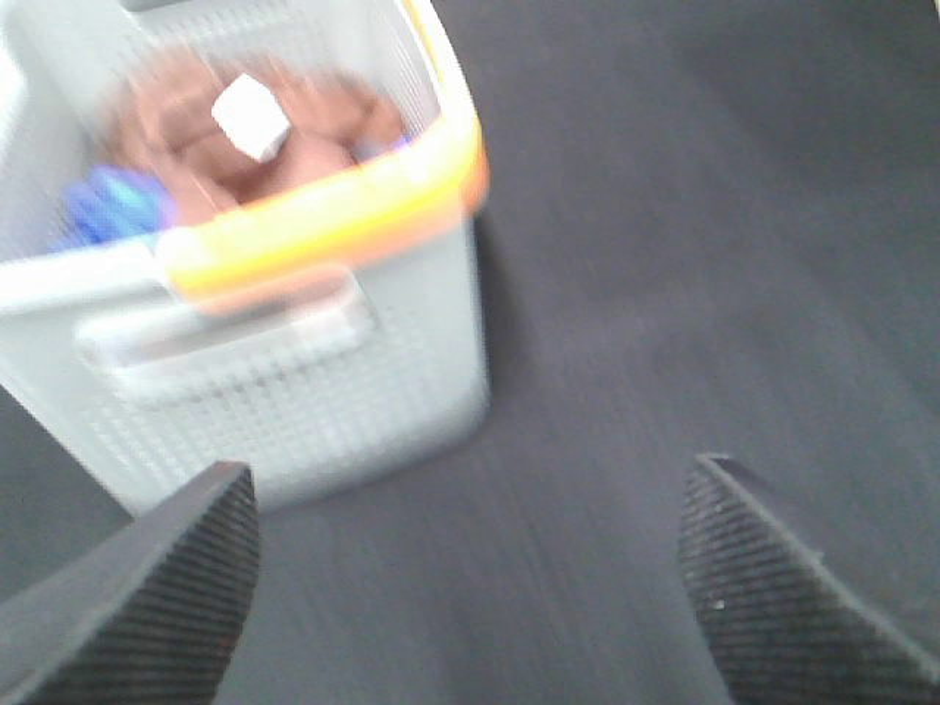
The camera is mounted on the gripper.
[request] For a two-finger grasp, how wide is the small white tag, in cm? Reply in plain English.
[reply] The true width of the small white tag is 5.2 centimeters.
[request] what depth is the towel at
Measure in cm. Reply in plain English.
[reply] From the viewpoint of this photo, the towel is 47.2 centimeters away.
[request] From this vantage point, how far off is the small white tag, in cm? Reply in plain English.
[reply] The small white tag sits 45.5 centimeters from the camera.
